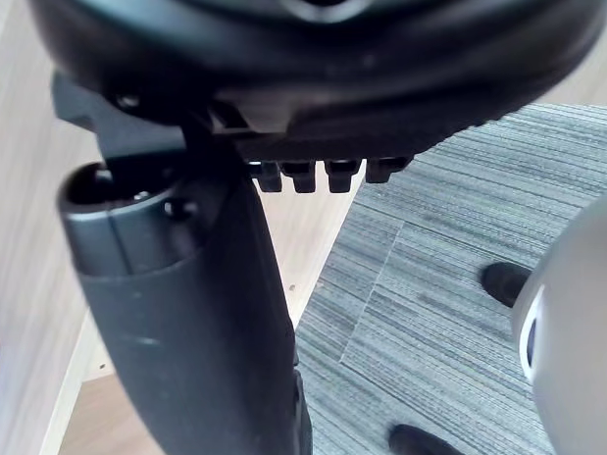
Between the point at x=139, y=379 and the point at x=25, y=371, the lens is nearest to the point at x=139, y=379.
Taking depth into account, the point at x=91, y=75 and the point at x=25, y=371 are 34 cm apart.
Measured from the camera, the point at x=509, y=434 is 47 cm away.
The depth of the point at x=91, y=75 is 5 cm.
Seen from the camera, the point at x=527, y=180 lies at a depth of 51 cm.
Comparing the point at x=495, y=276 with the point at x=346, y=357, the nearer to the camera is the point at x=495, y=276.
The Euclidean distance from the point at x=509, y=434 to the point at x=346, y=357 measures 29 cm.
